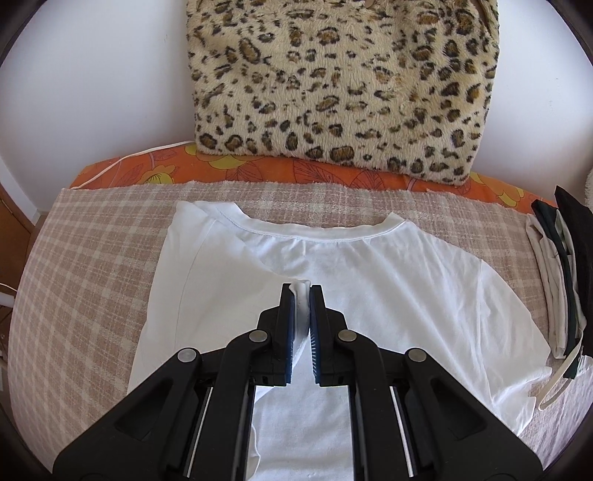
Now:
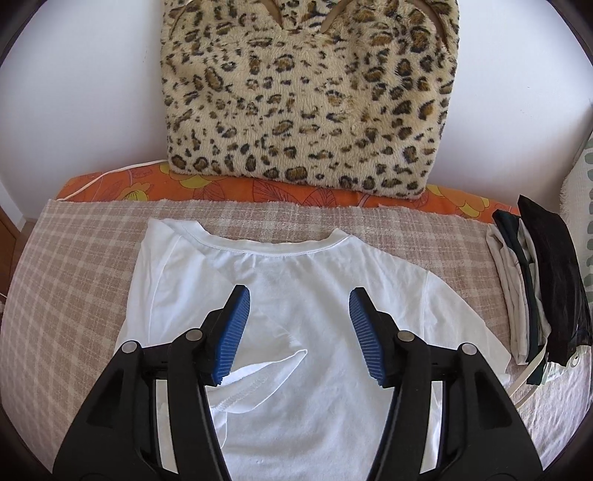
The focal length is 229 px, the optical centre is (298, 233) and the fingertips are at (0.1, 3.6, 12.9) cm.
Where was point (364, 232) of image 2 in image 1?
[418, 218]
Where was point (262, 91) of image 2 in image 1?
[305, 64]
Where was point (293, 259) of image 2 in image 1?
[348, 246]
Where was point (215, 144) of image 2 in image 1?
[251, 120]
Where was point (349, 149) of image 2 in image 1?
[398, 129]
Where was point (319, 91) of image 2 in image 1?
[366, 67]
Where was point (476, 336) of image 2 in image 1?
[524, 328]
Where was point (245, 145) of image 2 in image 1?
[286, 122]
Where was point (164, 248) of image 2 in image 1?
[196, 234]
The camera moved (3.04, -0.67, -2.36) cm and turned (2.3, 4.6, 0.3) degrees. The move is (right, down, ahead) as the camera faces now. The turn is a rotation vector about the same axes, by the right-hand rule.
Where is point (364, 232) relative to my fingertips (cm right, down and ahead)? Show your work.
Same point in image 1: (418, 218)
Lens distortion: too large to triangulate
Estimated depth: about 23.5 cm
Right of the camera: about 7.0 cm
Down from the camera: about -0.1 cm
Offset = (right, down, depth) - fingertips = (7.0, -0.1, 23.5) - (0.1, 3.6, 12.9) = (6.9, -3.7, 10.6) cm
Is that point where the fingertips would close? no
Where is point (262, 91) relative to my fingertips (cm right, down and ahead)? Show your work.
Same point in image 1: (305, 64)
Lens distortion: too large to triangulate
Estimated depth: about 21.5 cm
Right of the camera: about -3.9 cm
Down from the camera: about -15.7 cm
Offset = (right, down, depth) - fingertips = (-3.9, -15.7, 21.5) - (0.1, 3.6, 12.9) = (-4.0, -19.3, 8.6) cm
Is that point where the fingertips would close? no
